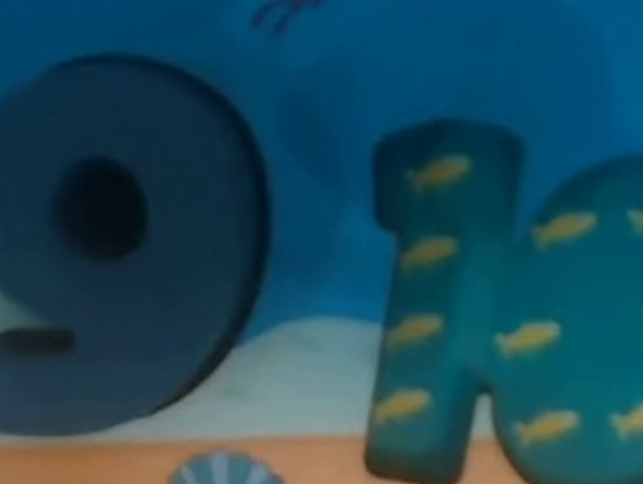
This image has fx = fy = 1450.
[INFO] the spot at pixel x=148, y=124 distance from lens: 14.7cm
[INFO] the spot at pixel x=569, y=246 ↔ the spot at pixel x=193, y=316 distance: 3.9cm
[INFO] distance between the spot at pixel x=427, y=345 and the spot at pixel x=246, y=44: 3.6cm
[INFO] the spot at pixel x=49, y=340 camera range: 15.7cm
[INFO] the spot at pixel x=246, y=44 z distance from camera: 14.9cm
